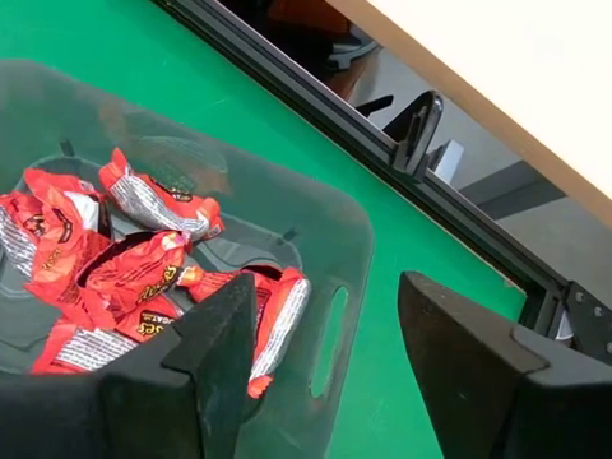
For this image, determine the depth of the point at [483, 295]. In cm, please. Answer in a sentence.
Measured from the camera, the point at [483, 295] is 32.6 cm away.

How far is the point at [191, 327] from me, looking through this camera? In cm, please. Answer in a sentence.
Relative to the camera, the point at [191, 327] sits at a depth of 7.5 cm.

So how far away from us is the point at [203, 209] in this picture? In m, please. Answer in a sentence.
The estimated depth of the point at [203, 209] from the camera is 0.240 m.

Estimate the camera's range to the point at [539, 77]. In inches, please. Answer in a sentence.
From the lens, the point at [539, 77] is about 15.0 in away.

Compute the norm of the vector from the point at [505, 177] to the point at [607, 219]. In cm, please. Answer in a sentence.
The estimated distance from the point at [607, 219] to the point at [505, 177] is 52.1 cm.

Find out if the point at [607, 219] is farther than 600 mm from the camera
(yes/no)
no

